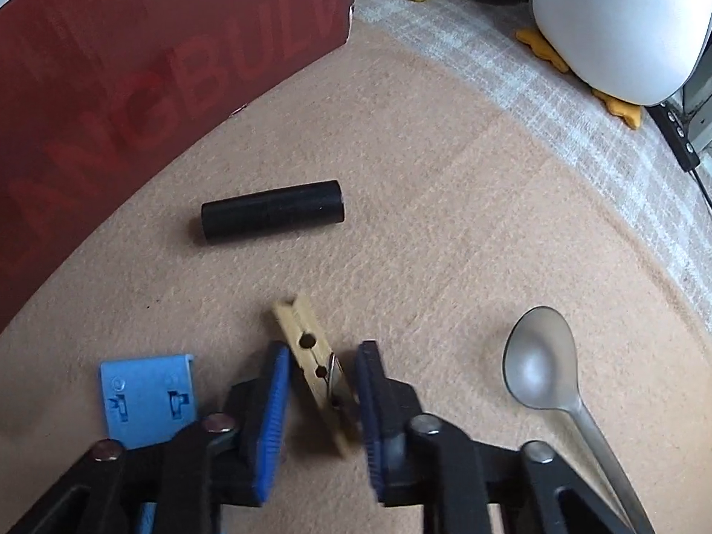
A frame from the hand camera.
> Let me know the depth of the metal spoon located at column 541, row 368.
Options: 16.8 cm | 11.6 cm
11.6 cm
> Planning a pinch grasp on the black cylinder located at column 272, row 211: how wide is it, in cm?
1.6 cm
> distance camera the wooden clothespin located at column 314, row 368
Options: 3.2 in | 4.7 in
4.7 in
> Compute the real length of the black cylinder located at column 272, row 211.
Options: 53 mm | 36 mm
53 mm
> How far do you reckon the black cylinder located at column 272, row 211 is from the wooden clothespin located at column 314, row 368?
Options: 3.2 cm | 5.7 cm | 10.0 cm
5.7 cm
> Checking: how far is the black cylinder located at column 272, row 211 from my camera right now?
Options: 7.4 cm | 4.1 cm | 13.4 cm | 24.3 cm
13.4 cm
